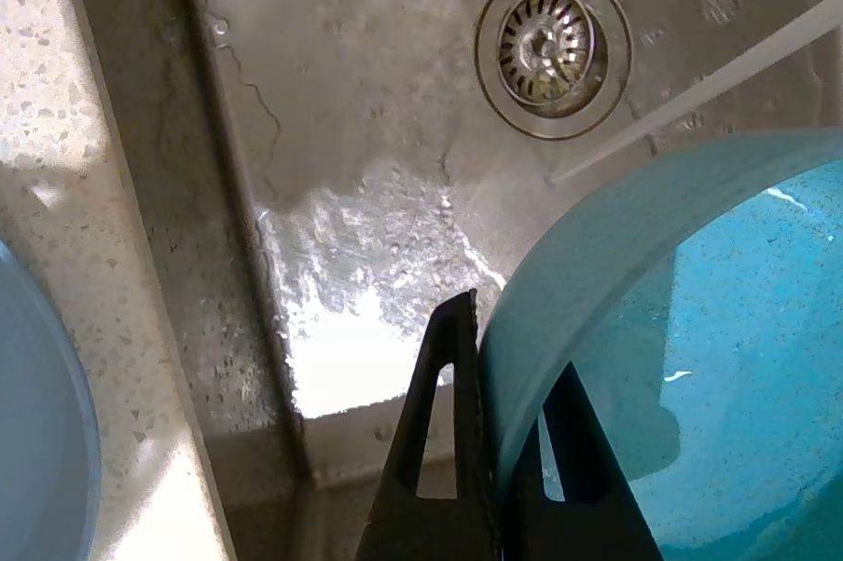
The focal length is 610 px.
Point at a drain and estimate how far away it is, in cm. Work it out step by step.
Pixel: (553, 43)
Edges: (477, 69), (628, 69)
Size in the image = 628 - 477 = 151 px
Real size ≈ 11.3 cm
Depth = focal length * real size / size in the image = 610 * 11.3 / 151 = 45.6 cm
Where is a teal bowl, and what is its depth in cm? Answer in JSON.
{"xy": [768, 290], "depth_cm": 13.4}
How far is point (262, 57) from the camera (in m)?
0.39
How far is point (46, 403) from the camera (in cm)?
18.2
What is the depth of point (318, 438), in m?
0.43
